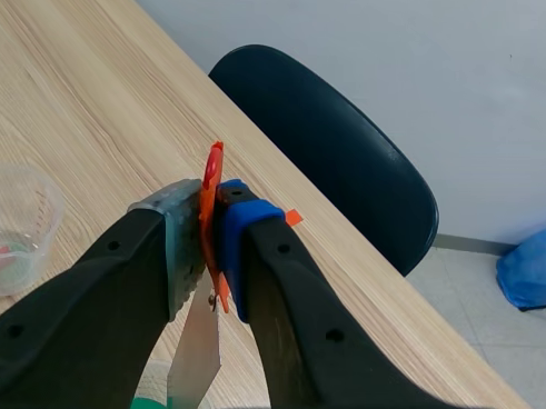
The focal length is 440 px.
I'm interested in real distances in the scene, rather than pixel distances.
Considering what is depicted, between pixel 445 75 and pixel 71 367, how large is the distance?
119.4 cm

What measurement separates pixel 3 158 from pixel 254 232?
0.460m

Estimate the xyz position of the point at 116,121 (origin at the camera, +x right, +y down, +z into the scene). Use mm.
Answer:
(-203, -107, 550)

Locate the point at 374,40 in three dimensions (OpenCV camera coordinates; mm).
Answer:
(234, -381, 1003)

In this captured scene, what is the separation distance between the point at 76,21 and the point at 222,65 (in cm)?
23.6

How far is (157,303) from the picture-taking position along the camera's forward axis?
0.334ft

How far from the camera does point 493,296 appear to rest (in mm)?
1742

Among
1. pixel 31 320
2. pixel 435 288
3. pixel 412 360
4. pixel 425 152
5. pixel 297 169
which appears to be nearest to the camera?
pixel 31 320

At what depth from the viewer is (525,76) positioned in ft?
3.748

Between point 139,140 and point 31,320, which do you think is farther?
point 139,140

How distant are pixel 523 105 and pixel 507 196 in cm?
42.5

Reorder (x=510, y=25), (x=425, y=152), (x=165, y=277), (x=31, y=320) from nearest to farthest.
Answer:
(x=31, y=320) → (x=165, y=277) → (x=510, y=25) → (x=425, y=152)

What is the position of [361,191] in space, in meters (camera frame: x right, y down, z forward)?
(0.126, -0.019, 0.626)

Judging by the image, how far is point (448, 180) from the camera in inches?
56.67

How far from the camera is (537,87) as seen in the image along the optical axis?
117.9cm

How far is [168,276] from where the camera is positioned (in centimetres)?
10.6

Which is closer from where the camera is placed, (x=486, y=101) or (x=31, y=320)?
(x=31, y=320)

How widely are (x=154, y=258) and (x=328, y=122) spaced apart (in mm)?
580

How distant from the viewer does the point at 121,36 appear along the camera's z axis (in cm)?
66.8

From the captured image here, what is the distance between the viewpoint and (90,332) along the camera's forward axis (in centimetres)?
7.3

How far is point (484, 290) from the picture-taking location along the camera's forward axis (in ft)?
5.710

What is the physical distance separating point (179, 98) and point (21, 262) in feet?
1.203

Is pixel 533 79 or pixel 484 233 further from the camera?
pixel 484 233
